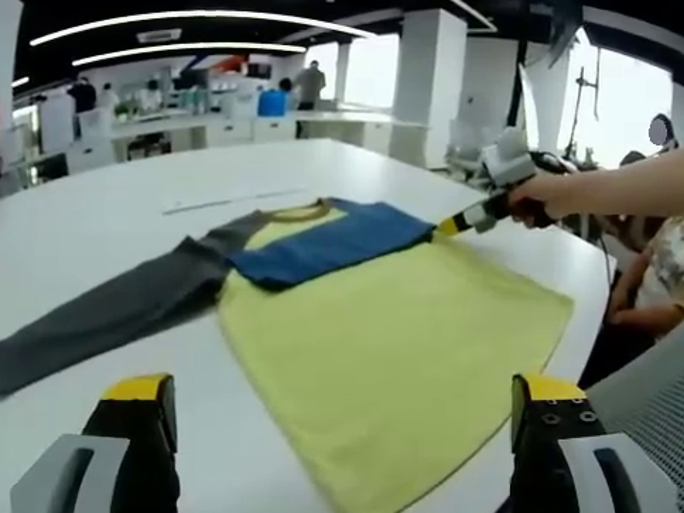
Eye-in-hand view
What is the distance between the camera and the spot at pixel (229, 58)? (Unit: feet) Just the number.
16.4

Looking at this photo, would you say the spot at pixel (344, 92) is nearer to the camera than the spot at pixel (240, 101)? Answer yes or no.
no

The spot at pixel (239, 123) or the spot at pixel (411, 112), which one's closer?
spot at pixel (239, 123)

From this vantage point, how far off is the spot at pixel (365, 88)? (Unit: feet) Just the number.
16.9

Is the separation between the spot at pixel (276, 93) and the camera under 10 ft? Answer yes or no.
yes

What's the distance between the spot at pixel (239, 123) and the spot at pixel (344, 92)? (Unit: feet) Just the number.
13.8

